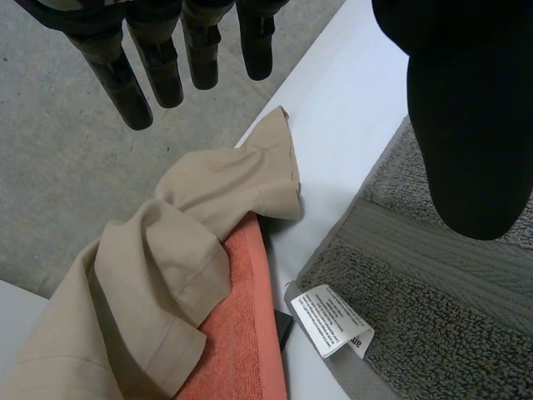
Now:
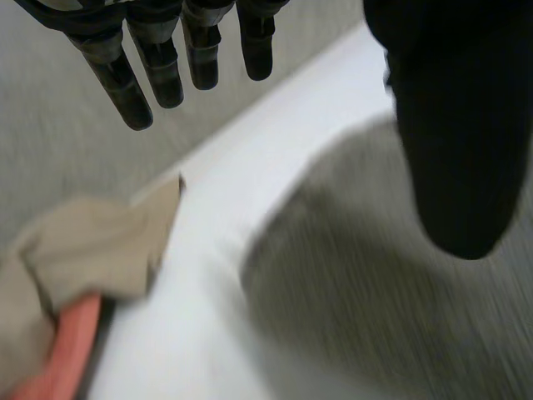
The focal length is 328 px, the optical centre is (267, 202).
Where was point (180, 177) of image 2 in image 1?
[282, 109]
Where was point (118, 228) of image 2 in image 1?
[239, 167]
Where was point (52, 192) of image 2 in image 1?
[160, 158]
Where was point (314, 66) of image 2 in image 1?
out of view
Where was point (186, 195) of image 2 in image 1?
[292, 122]
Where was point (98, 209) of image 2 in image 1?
[212, 157]
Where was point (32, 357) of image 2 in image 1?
[219, 279]
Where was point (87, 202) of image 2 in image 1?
[198, 155]
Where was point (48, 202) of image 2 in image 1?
[159, 168]
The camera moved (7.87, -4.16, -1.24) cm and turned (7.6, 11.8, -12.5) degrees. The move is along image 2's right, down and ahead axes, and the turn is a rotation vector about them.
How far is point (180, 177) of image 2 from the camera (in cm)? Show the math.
Match in image 1: (282, 109)
Lens distortion: small
Without the rotation = (282, 109) rotated by (-7.6, -11.8, 12.5) degrees = (230, 152)
Disparity in x = 230 - 180 = 50 px
Pixels from centre = 230 - 267 = -37 px
Depth = (focal length * move right - pixels from centre * move ahead) / disparity = (328 * 7.87 - (-37) * (-1.24)) / 50 = (2581.36 - 45.88) / 50 = 2535.48 / 50 = 50.7 cm
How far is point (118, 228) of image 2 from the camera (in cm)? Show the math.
Match in image 1: (239, 167)
Lens distortion: small
Without the rotation = (239, 167) rotated by (-7.6, -11.8, 12.5) degrees = (173, 197)
Disparity in x = 173 - 118 = 55 px
Pixels from centre = 173 - 267 = -94 px
Depth = (focal length * move right - pixels from centre * move ahead) / disparity = (328 * 7.87 - (-94) * (-1.24)) / 55 = (2581.36 - 116.56) / 55 = 2464.8 / 55 = 44.8 cm
